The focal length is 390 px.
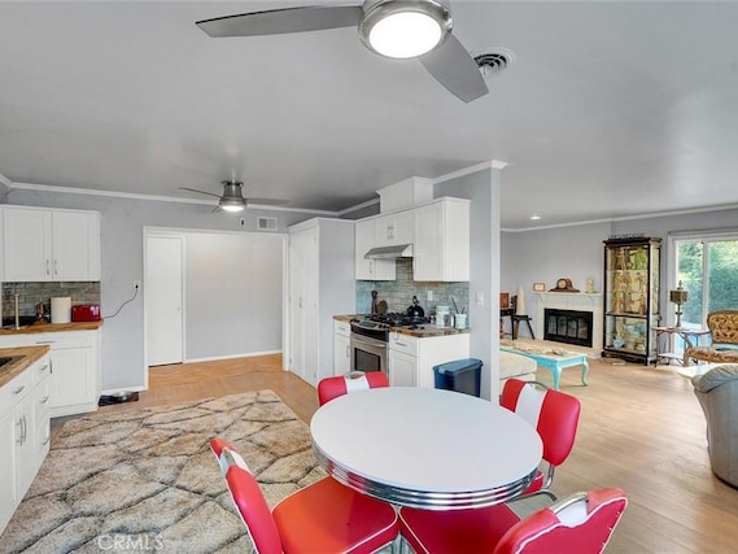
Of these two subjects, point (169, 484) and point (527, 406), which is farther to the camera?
point (169, 484)

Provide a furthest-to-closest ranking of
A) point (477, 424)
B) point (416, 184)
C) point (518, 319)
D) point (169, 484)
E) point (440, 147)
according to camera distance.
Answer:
point (518, 319) > point (416, 184) > point (440, 147) > point (169, 484) > point (477, 424)

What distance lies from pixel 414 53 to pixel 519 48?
29.4 inches

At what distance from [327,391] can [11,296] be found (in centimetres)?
414

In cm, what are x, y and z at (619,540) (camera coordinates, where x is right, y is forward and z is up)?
(140, 217, -147)

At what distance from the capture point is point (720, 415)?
2.80m

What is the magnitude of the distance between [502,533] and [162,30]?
2.39 meters

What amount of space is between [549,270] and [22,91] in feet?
27.3

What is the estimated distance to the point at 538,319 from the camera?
325 inches

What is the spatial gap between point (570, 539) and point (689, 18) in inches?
75.5

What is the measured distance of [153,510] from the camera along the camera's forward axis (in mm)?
2322

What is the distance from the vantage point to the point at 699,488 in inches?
106

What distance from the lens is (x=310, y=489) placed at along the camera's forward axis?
1.69 meters

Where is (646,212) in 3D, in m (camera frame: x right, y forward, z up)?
(4.53, 6.34, 1.06)

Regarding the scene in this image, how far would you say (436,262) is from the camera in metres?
3.62

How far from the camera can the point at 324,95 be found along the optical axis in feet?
7.22

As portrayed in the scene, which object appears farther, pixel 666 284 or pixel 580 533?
pixel 666 284

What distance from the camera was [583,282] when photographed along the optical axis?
295 inches

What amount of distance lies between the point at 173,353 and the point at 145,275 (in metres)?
1.97

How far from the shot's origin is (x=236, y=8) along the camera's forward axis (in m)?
1.48

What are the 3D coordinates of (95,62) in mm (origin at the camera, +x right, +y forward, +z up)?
(-1319, 1849, 1030)

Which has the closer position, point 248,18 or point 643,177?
point 248,18

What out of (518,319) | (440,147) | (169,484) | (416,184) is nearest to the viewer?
(169,484)
